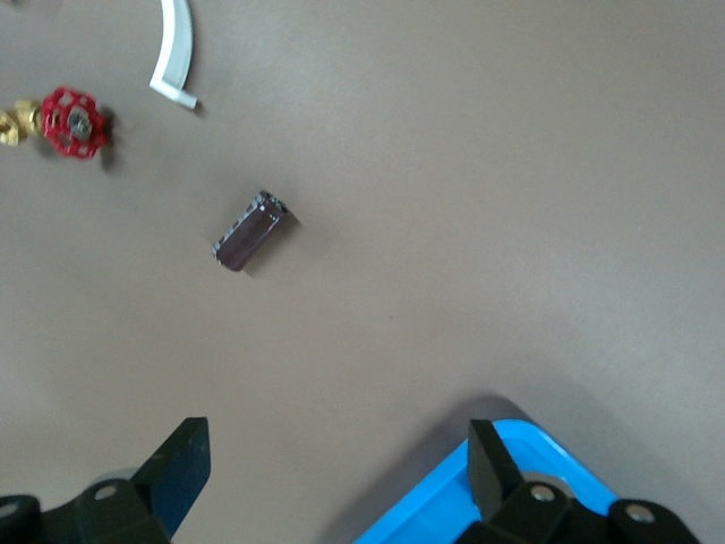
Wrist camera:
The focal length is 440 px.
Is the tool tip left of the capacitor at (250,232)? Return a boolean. false
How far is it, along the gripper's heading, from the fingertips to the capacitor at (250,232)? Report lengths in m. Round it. 0.17 meters
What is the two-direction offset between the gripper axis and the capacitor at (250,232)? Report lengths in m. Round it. 0.08 meters to the left; 0.08 meters up
